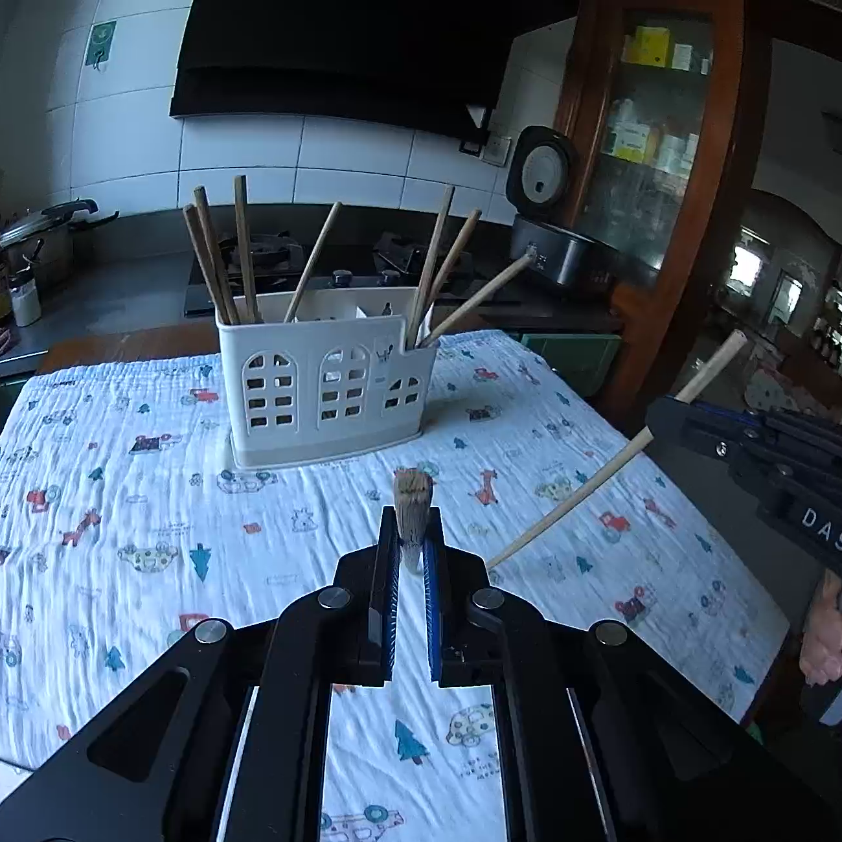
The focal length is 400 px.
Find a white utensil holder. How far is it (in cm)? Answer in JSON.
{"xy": [330, 384], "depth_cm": 32.6}
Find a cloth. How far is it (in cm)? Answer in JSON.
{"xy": [118, 524], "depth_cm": 25.9}
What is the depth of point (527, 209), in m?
1.098
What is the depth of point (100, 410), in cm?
35.9
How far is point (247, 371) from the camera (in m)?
0.287
